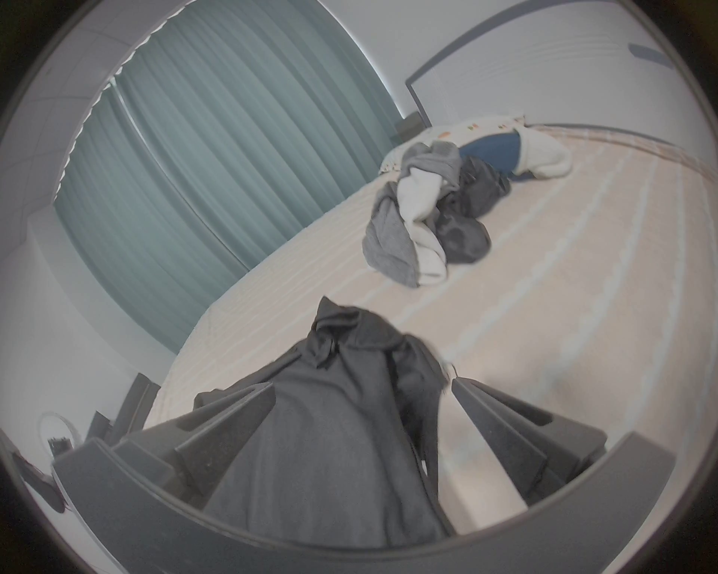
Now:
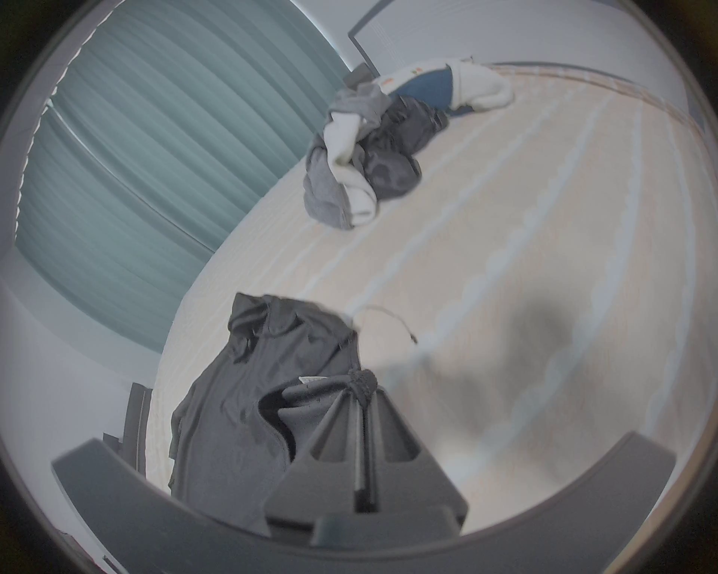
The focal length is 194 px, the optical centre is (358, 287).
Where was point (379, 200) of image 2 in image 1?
[448, 263]
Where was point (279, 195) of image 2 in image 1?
[326, 230]
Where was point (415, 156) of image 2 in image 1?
[481, 220]
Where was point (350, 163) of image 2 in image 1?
[424, 221]
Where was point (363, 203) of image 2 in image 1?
[435, 265]
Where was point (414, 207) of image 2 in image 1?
[486, 278]
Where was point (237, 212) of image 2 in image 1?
[277, 236]
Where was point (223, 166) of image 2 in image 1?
[272, 190]
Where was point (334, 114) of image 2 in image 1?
[414, 170]
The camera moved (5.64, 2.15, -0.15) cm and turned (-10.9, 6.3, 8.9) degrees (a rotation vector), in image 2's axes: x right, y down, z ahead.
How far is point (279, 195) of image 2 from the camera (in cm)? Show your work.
Match in image 1: (326, 230)
Lens distortion: too large to triangulate
Depth ~ 69.2 cm
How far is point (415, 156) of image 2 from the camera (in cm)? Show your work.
Match in image 1: (481, 220)
Lens distortion: too large to triangulate
Depth ~ 27.7 cm
